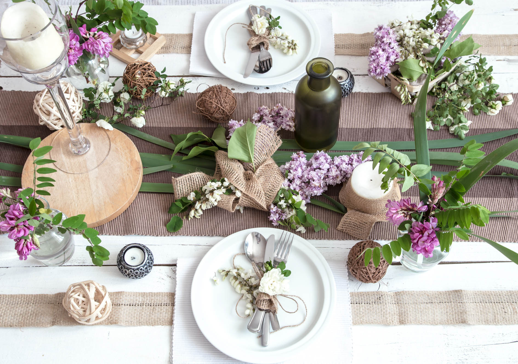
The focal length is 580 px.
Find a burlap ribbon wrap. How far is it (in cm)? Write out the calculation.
Position in the image: (242, 176)
Opposite edges: (175, 197), (276, 164)
Size in pixels = sqrt((276 - 175)**2 + (197 - 164)**2) = 106 px
Real size ~ 21.2 cm
Depth = focal length * real size / size in pixels = 580 * 21.2 / 106 = 116.0 cm
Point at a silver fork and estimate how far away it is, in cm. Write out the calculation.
Position in the image: (263, 51)
Opposite edges: (263, 5), (264, 72)
Size in pixels = sqrt((264 - 263)**2 + (72 - 5)**2) = 67 px
Real size ~ 15.4 cm
Depth = focal length * real size / size in pixels = 580 * 15.4 / 67 = 133.3 cm
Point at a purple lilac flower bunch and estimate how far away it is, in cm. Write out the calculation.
Position in the image: (318, 172)
Opposite edges: (285, 180), (371, 159)
Size in pixels = sqrt((371 - 285)**2 + (180 - 159)**2) = 89 px
Real size ~ 17.8 cm
Depth = focal length * real size / size in pixels = 580 * 17.8 / 89 = 116.0 cm
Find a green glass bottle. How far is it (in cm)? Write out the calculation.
Position in the image: (317, 106)
Opposite edges: (314, 151), (320, 58)
Size in pixels = sqrt((320 - 314)**2 + (151 - 58)**2) = 93 px
Real size ~ 18.3 cm
Depth = focal length * real size / size in pixels = 580 * 18.3 / 93 = 114.1 cm
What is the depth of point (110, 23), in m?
1.23
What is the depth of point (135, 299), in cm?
109.9
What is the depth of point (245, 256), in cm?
112.1
